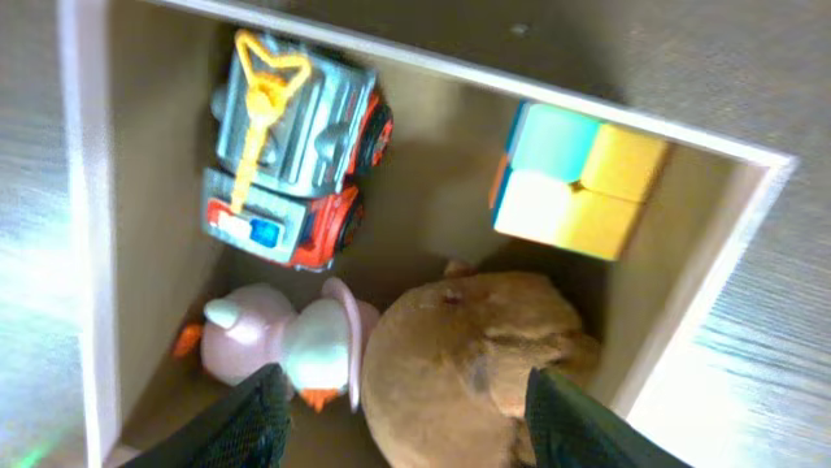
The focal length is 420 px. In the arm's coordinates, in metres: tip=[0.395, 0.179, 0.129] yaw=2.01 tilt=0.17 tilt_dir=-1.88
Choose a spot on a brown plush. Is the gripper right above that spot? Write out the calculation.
Brown plush: at (471, 329)
Spot straight below the gripper: (444, 222)
Error right in the picture ≈ 0.015 m
Error up in the picture ≈ -0.020 m
Picture right, in the arm's axes = (cos(yaw), sin(yaw)) = (cos(2.01), sin(2.01)) = (-0.425, 0.905)
Picture up, in the arm's axes = (-sin(yaw), cos(yaw)) = (-0.905, -0.425)
Move = error right × picture right + error up × picture up = 0.015 × (-0.425, 0.905) + (-0.020) × (-0.905, -0.425) = (0.012, 0.022) m
Goal = tip + move = (0.395, 0.179) + (0.012, 0.022) = (0.407, 0.201) m
Distance to move = √(0.012² + 0.022²) = 0.025 m
Lined up (within 0.02 m)? 0.025 ≥ 0.02, so no
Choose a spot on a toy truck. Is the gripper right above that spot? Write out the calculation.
Toy truck: at (299, 105)
Spot straight below the gripper: (444, 222)
Error right in the picture ≈ -0.048 m
Error up in the picture ≈ 0.059 m
Picture right, in the arm's axes = (cos(yaw), sin(yaw)) = (cos(2.01), sin(2.01)) = (-0.425, 0.905)
Picture up, in the arm's axes = (-sin(yaw), cos(yaw)) = (-0.905, -0.425)
Move = error right × picture right + error up × picture up = -0.048 × (-0.425, 0.905) + 0.059 × (-0.905, -0.425) = (-0.033, -0.069) m
Goal = tip + move = (0.395, 0.179) + (-0.033, -0.069) = (0.362, 0.110) m
Distance to move = √((-0.033)² + (-0.069)²) = 0.076 m
Lined up (within 0.02 m)? 0.076 ≥ 0.02, so no
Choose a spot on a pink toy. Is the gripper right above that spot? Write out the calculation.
Pink toy: at (257, 333)
Spot straight below the gripper: (444, 222)
Error right in the picture ≈ -0.086 m
Error up in the picture ≈ -0.047 m
Picture right, in the arm's axes = (cos(yaw), sin(yaw)) = (cos(2.01), sin(2.01)) = (-0.425, 0.905)
Picture up, in the arm's axes = (-sin(yaw), cos(yaw)) = (-0.905, -0.425)
Move = error right × picture right + error up × picture up = -0.086 × (-0.425, 0.905) + (-0.047) × (-0.905, -0.425) = (0.079, -0.058) m
Goal = tip + move = (0.395, 0.179) + (0.079, -0.058) = (0.474, 0.121) m
Distance to move = √(0.079² + (-0.058)²) = 0.098 m
Lined up (within 0.02 m)? 0.098 ≥ 0.02, so no
